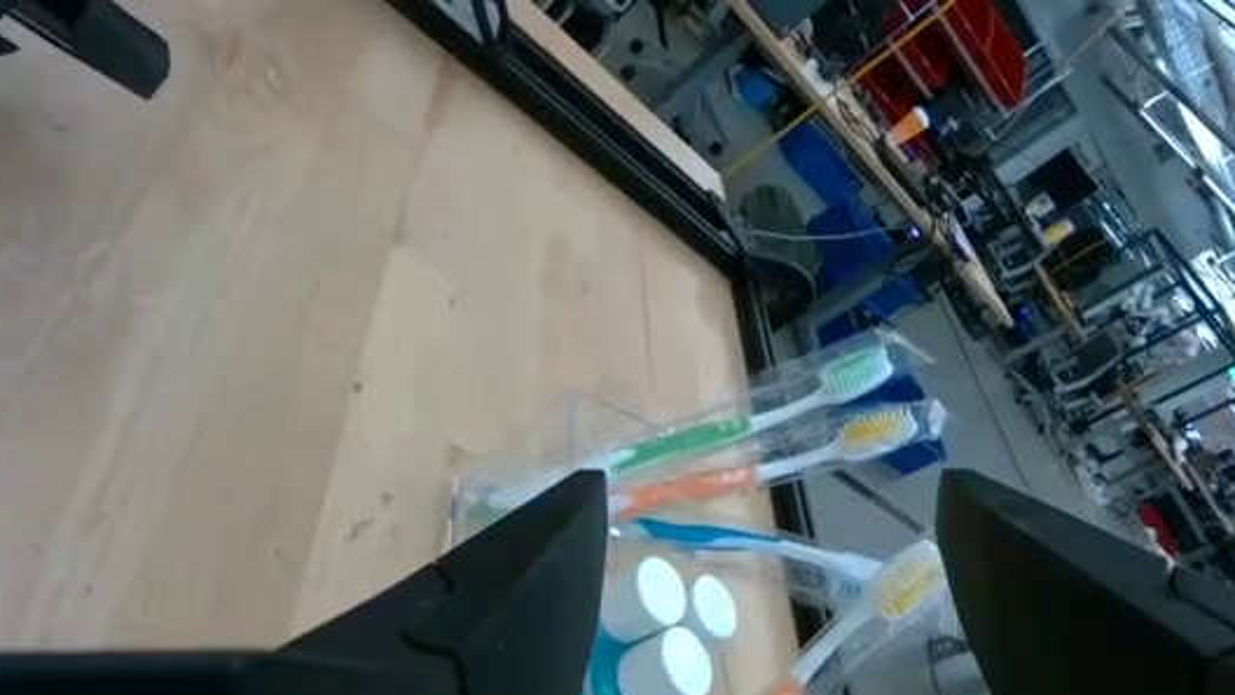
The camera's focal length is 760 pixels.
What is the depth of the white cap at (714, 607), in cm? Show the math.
Actual size ≈ 2.1 cm
Opposite edges: (714, 576), (714, 640)
Size in pixels = 640 - 576 = 64 px
Depth = focal length * actual size / size in pixels = 760 * 2.1 / 64 = 24.9 cm
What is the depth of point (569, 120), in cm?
56.2
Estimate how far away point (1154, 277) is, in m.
4.481
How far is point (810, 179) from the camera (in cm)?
369.2
